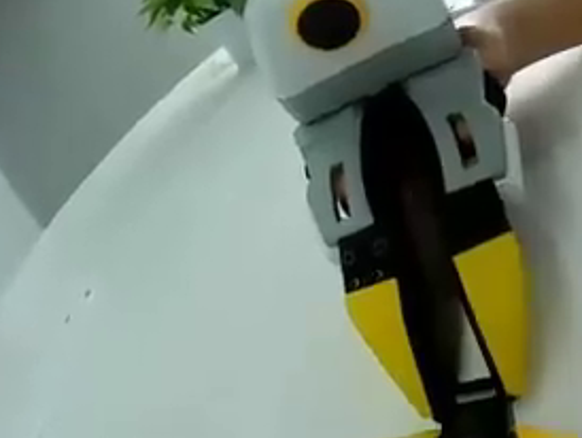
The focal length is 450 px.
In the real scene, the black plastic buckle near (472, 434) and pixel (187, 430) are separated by 15.5 cm, point to point.
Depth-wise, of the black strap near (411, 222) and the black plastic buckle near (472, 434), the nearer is the black plastic buckle.
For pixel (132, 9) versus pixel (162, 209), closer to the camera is pixel (162, 209).
